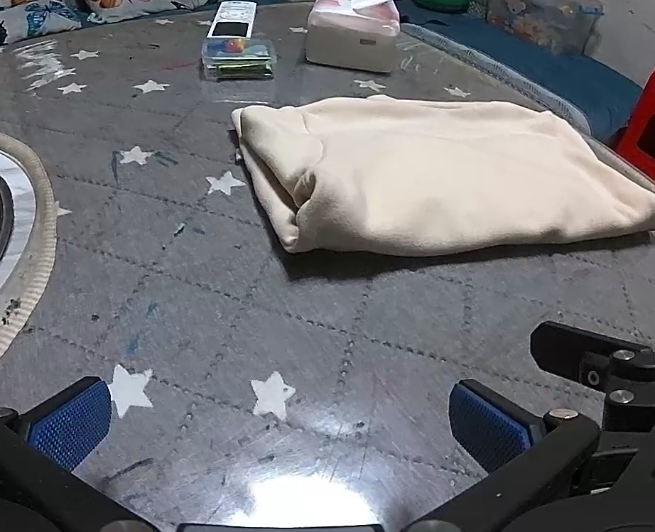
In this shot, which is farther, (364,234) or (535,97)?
(535,97)

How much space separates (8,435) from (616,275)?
321 mm

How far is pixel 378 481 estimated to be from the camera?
0.596 feet

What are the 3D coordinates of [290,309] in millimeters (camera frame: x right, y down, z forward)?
(-17, 20, 240)

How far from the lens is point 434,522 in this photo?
65mm

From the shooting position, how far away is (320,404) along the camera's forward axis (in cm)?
20.4

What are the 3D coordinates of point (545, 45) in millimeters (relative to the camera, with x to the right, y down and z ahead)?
(854, -834, 1784)

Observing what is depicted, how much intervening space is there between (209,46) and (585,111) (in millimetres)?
1316

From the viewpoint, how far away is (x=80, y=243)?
0.833 ft

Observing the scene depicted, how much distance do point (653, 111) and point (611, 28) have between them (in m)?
0.538

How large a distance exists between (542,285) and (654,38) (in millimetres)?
1964

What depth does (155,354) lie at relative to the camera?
0.689 feet

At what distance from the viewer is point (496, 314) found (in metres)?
0.256

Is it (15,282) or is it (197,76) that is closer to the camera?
(15,282)

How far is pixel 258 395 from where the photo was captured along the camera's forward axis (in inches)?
8.01

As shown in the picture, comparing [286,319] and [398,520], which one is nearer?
[398,520]

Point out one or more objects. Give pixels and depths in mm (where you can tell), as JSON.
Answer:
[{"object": "grey star-patterned table", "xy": [206, 294], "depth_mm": 240}, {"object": "cream garment", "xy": [441, 175], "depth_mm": 296}, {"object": "tissue box", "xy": [352, 33], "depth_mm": 458}, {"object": "remote", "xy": [231, 21], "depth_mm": 527}, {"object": "small clear box", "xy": [239, 57]}]

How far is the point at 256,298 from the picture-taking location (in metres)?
0.243
